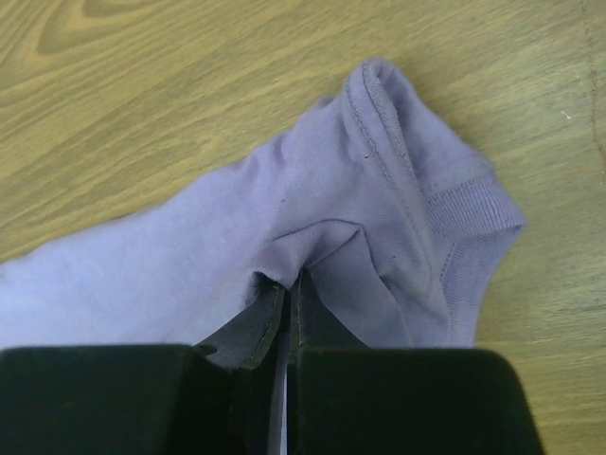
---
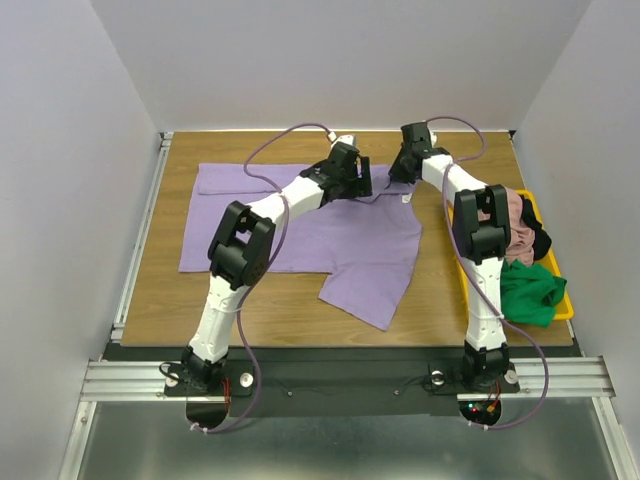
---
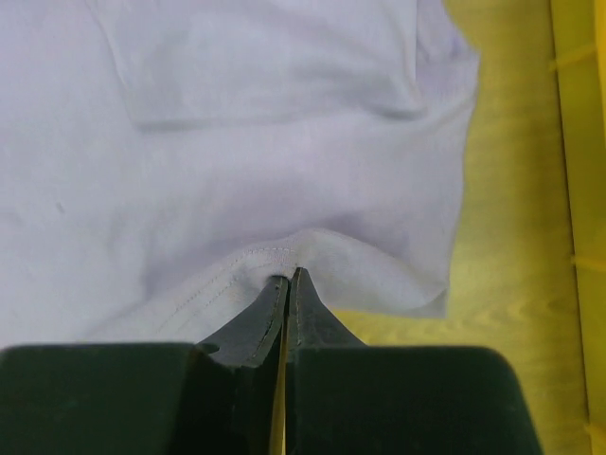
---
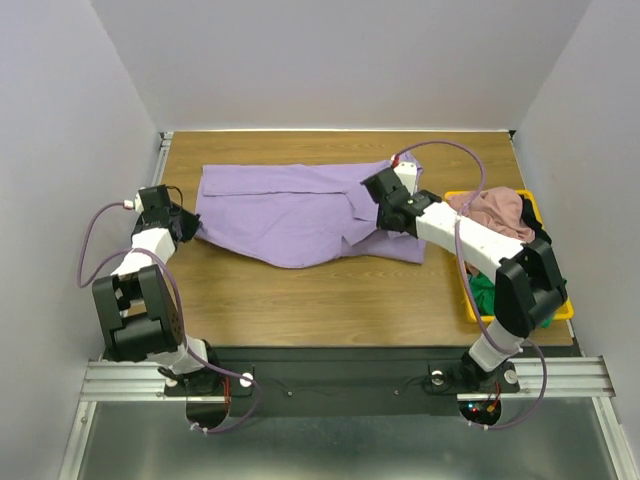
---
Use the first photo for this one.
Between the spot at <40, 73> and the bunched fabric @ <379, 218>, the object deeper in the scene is the spot at <40, 73>.
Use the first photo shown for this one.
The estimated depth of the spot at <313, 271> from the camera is 15cm.
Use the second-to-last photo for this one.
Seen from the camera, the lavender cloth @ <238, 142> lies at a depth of 24cm.
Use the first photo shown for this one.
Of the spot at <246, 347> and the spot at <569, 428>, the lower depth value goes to the spot at <246, 347>.
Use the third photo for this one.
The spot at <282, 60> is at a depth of 22cm.
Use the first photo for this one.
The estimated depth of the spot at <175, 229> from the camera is 17cm.
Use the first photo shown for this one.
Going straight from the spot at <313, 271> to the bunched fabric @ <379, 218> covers 3cm.
